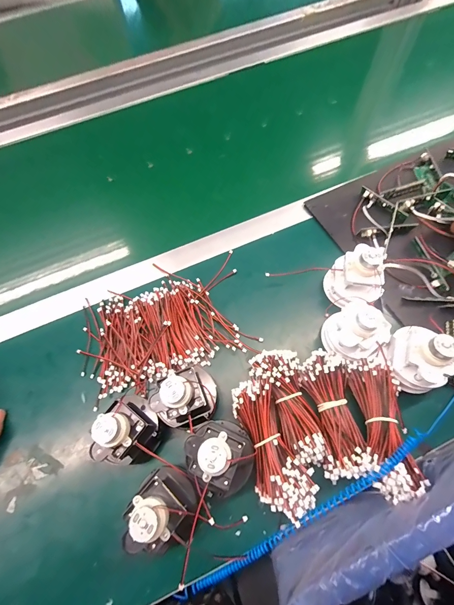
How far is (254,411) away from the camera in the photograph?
0.313m

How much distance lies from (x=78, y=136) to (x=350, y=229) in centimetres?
60.9

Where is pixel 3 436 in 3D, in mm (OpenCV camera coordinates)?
(-275, 165, 358)

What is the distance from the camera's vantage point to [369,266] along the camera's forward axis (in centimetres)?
34.2

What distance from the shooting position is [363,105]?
3.394ft

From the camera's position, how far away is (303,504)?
0.275 m

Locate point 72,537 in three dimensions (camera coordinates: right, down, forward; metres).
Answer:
(-0.168, 0.255, 0.315)

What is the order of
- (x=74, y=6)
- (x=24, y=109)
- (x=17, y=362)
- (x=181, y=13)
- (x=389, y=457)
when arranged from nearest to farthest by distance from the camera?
(x=389, y=457) < (x=17, y=362) < (x=24, y=109) < (x=74, y=6) < (x=181, y=13)

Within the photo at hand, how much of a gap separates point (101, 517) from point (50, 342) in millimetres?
228

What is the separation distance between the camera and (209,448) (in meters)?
0.267

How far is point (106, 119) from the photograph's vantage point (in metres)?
0.627

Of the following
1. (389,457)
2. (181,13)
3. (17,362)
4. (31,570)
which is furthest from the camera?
(181,13)

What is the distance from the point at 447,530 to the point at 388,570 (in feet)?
0.161

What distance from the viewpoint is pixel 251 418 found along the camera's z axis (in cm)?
31.2

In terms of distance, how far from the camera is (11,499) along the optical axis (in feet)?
1.071

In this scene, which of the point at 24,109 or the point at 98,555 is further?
the point at 24,109

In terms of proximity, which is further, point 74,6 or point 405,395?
point 74,6

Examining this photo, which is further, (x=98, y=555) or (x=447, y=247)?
(x=447, y=247)

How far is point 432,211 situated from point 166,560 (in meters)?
0.577

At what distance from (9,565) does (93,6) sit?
1256mm

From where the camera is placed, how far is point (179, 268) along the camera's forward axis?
44.7cm

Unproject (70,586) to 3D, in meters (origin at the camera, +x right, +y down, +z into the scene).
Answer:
(-0.159, 0.289, 0.295)

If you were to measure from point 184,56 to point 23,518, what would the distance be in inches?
35.72
